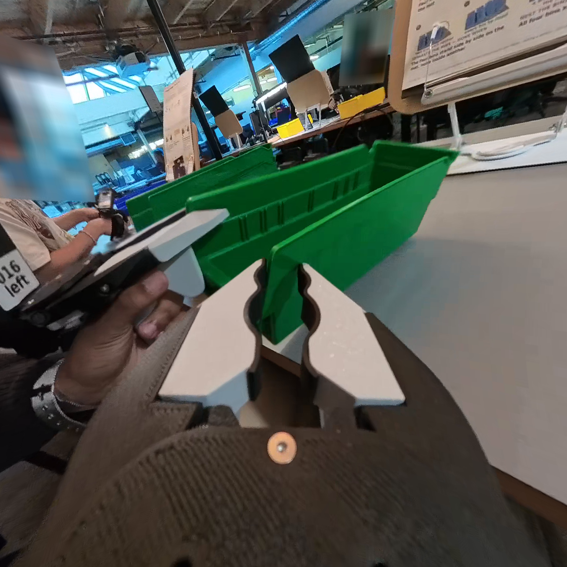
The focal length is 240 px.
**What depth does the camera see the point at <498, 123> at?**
It's 263.1 cm away.

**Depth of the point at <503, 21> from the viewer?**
The depth is 32.2 cm.

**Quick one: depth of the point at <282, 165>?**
Looks like 158.5 cm.

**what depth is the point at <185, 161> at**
Approximately 113.0 cm.

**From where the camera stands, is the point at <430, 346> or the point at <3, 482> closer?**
The point at <430, 346> is closer.

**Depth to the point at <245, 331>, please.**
That's 8.3 cm.

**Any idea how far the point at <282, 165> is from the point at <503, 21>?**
My estimate is 136.9 cm.

